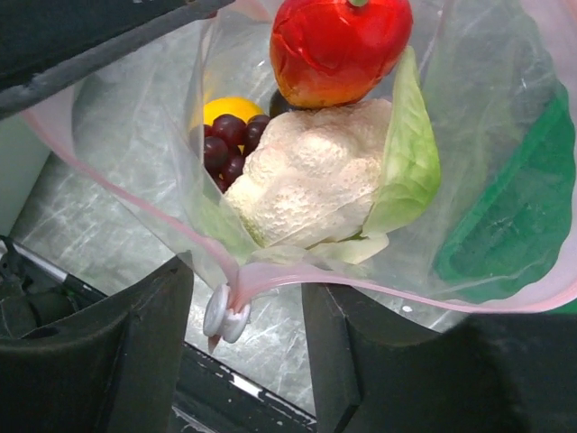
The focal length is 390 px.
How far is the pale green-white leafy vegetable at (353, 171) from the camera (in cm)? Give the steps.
Real size ≈ 9.0 cm
Opposite edges: (245, 228), (431, 130)
Size in the image = √((431 − 245)² + (228 − 130)²) = 210 px
Distance from the camera = focal length × real size / size in the image = 390 × 9.0 / 210 = 16.7 cm
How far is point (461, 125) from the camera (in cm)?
37.6
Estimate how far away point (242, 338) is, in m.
0.40
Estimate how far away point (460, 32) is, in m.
0.38
